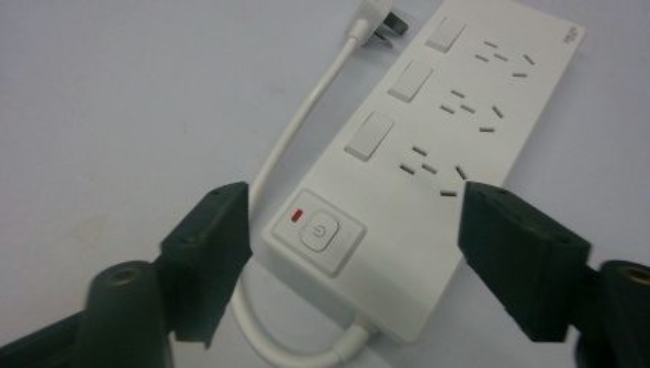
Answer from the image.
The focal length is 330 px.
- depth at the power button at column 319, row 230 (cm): 15.7
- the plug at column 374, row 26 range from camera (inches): 8.4
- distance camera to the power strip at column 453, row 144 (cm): 17.3
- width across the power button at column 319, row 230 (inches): 0.7
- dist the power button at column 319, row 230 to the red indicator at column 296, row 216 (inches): 0.5
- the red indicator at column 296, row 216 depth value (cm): 16.1
